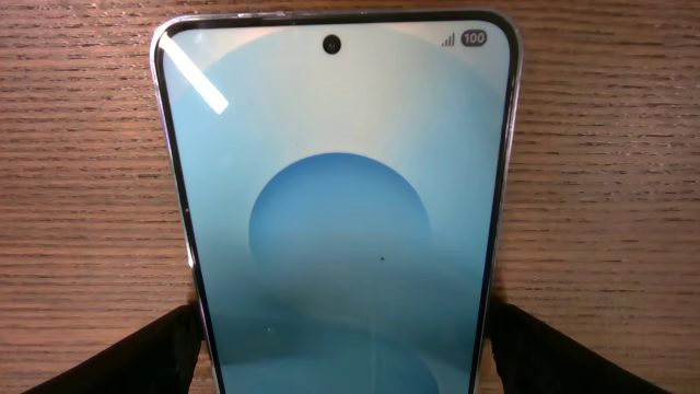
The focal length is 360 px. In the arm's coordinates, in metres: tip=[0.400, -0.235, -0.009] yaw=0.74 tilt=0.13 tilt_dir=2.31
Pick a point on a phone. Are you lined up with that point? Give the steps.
Phone: pixel (340, 197)
Where the gripper would land: (346, 324)
Offset right in the image ≈ -0.002 m
Offset up in the image ≈ 0.038 m
Image right, in the arm's axes = (cos(yaw), sin(yaw)) = (cos(0.74), sin(0.74)) = (0.738, 0.674)
Image up, in the arm's axes = (-sin(yaw), cos(yaw)) = (-0.674, 0.738)
Move = offset right × image right + offset up × image up = -0.002 × (0.738, 0.674) + 0.038 × (-0.674, 0.738) = (-0.027, 0.027) m
Target = tip + move = (0.400, -0.235) + (-0.027, 0.027) = (0.373, -0.208) m
Distance to move = √((-0.027)² + 0.027²) = 0.038 m
Lined up (within 0.02 m)? 0.038 ≥ 0.02, so no
